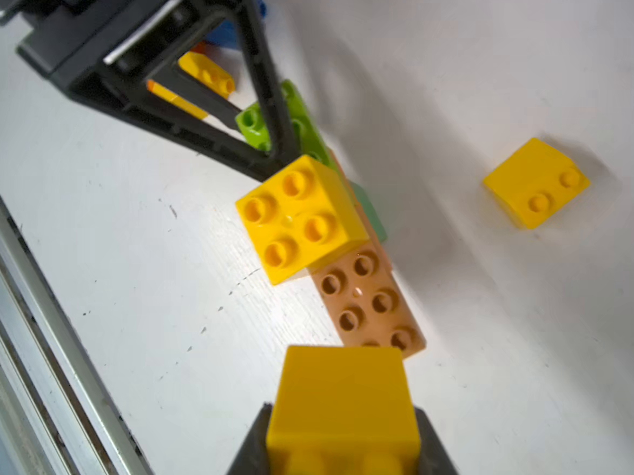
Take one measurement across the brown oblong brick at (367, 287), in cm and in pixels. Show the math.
Physical size ≈ 2.8 cm
Endpoints: (326, 307), (392, 276)
Size in the image = √((392 − 326)² + (307 − 276)²) = 73 px
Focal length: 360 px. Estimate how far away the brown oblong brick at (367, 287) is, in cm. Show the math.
Distance = focal length × physical size ÷ size in the image = 360 × 2.8 ÷ 73 = 13.8 cm
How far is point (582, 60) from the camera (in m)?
0.19
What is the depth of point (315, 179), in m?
0.12
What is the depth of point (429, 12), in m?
0.21
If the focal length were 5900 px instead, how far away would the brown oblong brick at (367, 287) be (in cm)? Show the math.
Distance = focal length × physical size ÷ size in the image = 5900 × 2.8 ÷ 73 = 226.3 cm
